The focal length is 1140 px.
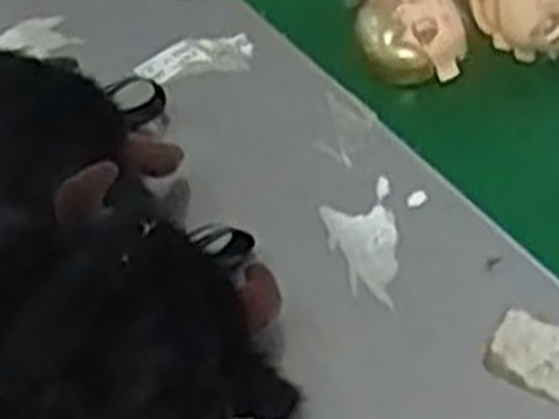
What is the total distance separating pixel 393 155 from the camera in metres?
0.411

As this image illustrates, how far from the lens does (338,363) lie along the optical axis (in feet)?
1.166

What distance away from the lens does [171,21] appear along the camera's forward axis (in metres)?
0.468

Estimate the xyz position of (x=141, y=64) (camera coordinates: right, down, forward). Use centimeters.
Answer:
(-5.5, -5.8, 45.1)

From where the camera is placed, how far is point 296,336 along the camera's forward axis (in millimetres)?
357

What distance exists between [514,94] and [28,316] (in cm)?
23.3

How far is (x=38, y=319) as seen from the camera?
325mm

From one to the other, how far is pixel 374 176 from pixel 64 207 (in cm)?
11.4

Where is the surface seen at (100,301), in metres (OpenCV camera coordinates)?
(-0.051, 0.026, 0.323)

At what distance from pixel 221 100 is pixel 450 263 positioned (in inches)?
4.64

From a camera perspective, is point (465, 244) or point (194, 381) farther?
point (465, 244)

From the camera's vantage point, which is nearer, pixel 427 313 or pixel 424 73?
pixel 427 313

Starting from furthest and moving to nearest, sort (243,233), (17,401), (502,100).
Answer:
1. (502,100)
2. (243,233)
3. (17,401)

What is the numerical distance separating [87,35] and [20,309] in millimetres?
172

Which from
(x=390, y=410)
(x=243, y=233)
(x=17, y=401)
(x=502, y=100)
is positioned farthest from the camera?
(x=502, y=100)

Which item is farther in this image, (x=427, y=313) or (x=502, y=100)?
(x=502, y=100)

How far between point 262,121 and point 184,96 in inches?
1.47

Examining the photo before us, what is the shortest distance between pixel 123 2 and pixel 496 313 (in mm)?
216

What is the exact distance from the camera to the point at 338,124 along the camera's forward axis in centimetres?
42.1

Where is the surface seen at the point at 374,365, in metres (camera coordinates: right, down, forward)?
(0.030, 0.048, 0.356)

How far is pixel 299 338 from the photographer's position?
358 mm

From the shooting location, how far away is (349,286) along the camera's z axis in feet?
1.233

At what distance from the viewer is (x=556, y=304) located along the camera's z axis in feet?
1.195
